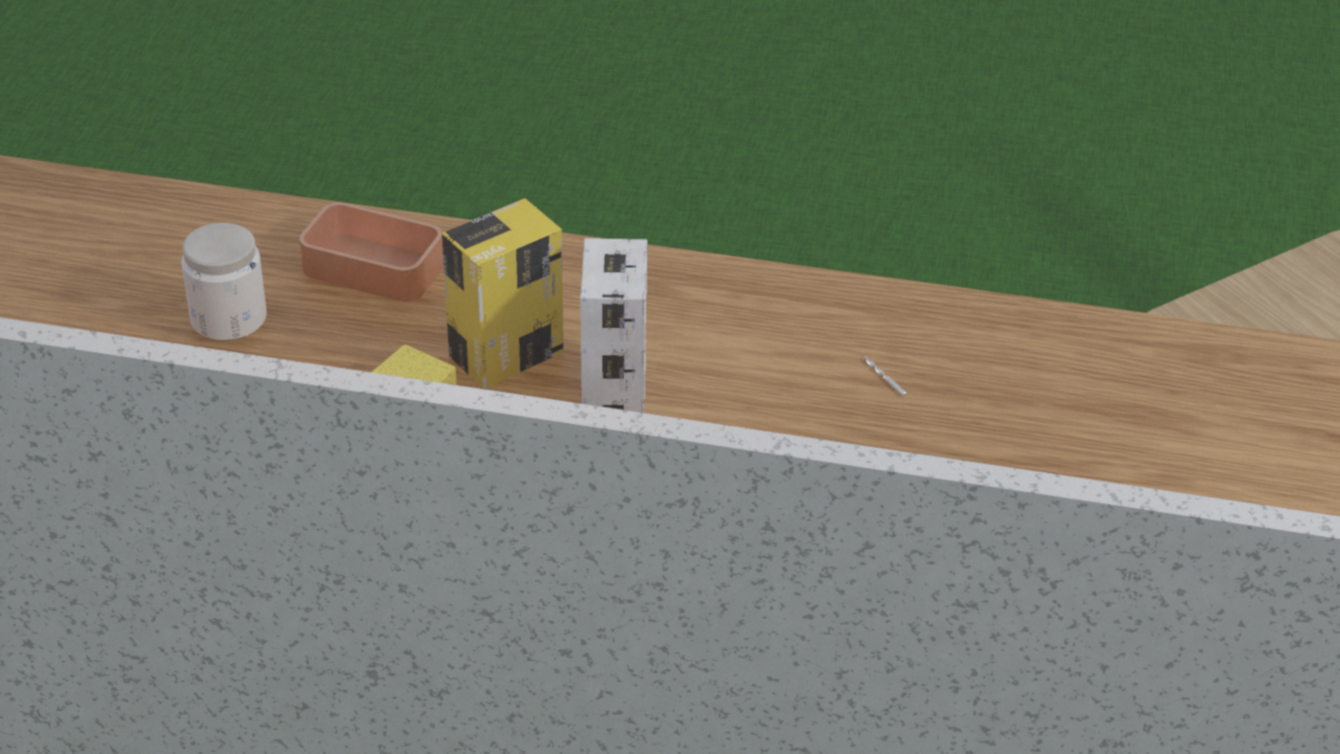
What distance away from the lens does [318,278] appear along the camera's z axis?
8.138ft

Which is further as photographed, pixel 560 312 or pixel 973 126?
pixel 973 126

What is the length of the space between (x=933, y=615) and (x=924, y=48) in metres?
3.085

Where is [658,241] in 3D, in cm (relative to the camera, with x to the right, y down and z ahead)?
(-1.9, -23.1, 404.4)

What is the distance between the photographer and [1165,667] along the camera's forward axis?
5.073 feet

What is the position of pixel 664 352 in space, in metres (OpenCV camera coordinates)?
(-0.005, -0.025, 2.398)

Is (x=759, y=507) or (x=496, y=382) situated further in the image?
(x=496, y=382)

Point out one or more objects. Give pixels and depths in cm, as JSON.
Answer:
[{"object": "tray", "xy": [371, 252], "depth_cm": 251.5}]

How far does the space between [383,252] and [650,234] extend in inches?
61.82

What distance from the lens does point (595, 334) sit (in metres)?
2.245

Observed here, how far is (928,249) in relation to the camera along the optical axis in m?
4.038

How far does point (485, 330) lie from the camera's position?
2.306m

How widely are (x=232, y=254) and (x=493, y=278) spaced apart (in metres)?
0.278

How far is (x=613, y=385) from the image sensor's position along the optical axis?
228.5 cm

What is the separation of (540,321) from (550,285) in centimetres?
4.1

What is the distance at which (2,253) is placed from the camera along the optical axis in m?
2.510

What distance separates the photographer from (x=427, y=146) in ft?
13.947

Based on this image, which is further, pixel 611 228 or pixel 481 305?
pixel 611 228
